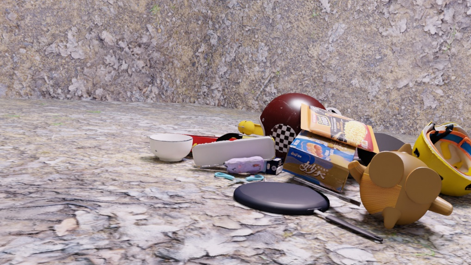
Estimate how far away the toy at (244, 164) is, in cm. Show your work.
Edges: (224, 166), (264, 162)
True span: about 10.1 cm
Span in the image = sqrt((264 - 224)^2 + (166 - 162)^2) = 40 px
Focal length: about 420 px
Depth = focal length * true span / span in the image = 420 * 10.1 / 40 = 106.0 cm
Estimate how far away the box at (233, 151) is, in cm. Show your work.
Edges: (192, 155), (274, 145)
True span: about 21.6 cm
Span in the image = sqrt((274 - 192)^2 + (155 - 145)^2) = 83 px
Depth = focal length * true span / span in the image = 420 * 21.6 / 83 = 109.3 cm
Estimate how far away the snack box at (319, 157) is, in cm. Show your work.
Edges: (287, 151), (349, 173)
True span: about 16.7 cm
Span in the image = sqrt((349 - 287)^2 + (173 - 151)^2) = 66 px
Depth = focal length * true span / span in the image = 420 * 16.7 / 66 = 106.3 cm
